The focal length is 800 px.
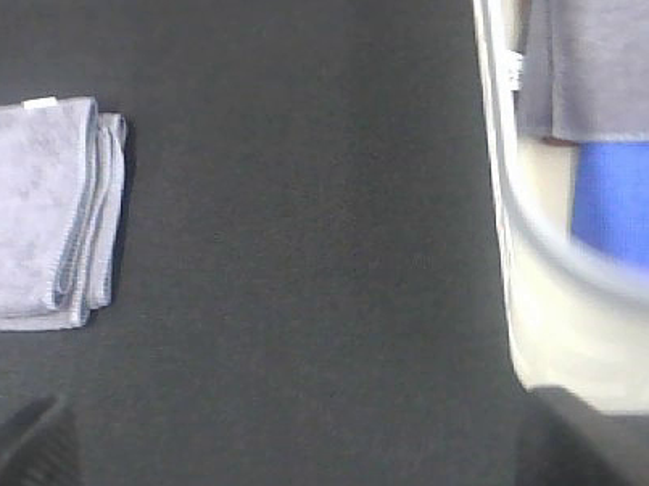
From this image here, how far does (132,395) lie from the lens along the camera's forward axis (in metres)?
0.469

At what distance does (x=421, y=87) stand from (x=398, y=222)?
0.101m

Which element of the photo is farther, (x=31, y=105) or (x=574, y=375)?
(x=31, y=105)

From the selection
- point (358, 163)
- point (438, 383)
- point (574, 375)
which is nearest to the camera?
point (574, 375)

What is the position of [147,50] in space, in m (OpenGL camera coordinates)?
(-0.129, 0.140, -0.582)

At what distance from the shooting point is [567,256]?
25.1 centimetres

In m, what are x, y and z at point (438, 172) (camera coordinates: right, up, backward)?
(0.071, 0.044, -0.508)

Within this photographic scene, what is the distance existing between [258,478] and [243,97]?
256mm

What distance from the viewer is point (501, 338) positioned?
45.6 cm

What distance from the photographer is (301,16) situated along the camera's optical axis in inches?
22.73

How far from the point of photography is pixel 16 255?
0.498 metres

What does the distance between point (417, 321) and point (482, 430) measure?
2.76 inches

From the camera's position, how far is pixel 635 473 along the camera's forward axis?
0.093 m

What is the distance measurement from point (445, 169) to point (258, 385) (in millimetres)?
177

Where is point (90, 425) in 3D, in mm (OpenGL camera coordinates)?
(-135, -106, -464)

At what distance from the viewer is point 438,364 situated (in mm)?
455

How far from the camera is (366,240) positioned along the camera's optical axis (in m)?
0.493

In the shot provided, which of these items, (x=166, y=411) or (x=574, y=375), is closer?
(x=574, y=375)

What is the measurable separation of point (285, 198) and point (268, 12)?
15.6 centimetres

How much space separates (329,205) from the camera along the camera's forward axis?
0.507m

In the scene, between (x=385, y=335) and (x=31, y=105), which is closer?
(x=385, y=335)

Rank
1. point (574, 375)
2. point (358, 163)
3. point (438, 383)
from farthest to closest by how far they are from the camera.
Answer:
point (358, 163) > point (438, 383) > point (574, 375)

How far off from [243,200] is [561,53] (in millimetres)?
217
